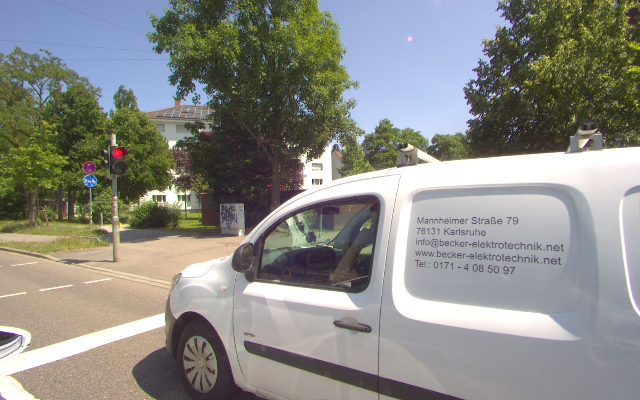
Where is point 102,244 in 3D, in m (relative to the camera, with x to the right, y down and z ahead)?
(-7.71, 1.31, 11.58)

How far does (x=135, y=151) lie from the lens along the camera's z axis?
93.0 ft

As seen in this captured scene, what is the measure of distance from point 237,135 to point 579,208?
17122mm

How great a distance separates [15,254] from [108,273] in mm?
5511

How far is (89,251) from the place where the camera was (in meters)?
10.5

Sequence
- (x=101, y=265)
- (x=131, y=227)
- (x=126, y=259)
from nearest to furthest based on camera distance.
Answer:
(x=101, y=265), (x=126, y=259), (x=131, y=227)

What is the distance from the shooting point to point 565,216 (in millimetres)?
1418

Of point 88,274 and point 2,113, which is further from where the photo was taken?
point 2,113

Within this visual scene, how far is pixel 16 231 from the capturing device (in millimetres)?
18290

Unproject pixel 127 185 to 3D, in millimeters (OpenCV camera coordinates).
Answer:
(-16774, -1745, 28451)

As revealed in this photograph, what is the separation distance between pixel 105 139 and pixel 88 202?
5865mm

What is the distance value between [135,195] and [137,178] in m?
2.17

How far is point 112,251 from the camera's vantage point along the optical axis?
10.5 metres

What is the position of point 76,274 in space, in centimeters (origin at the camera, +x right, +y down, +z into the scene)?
(-554, 149, 744)

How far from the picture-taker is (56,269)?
796 centimetres

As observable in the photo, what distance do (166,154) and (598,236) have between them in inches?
1368

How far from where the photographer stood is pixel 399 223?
1716 millimetres

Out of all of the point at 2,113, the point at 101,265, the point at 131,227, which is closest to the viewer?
the point at 101,265

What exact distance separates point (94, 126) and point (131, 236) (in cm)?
2642

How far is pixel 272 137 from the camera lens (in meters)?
16.0

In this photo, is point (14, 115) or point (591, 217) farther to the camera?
point (14, 115)

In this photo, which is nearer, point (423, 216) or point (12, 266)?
point (423, 216)

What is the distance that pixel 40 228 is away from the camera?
17.5m
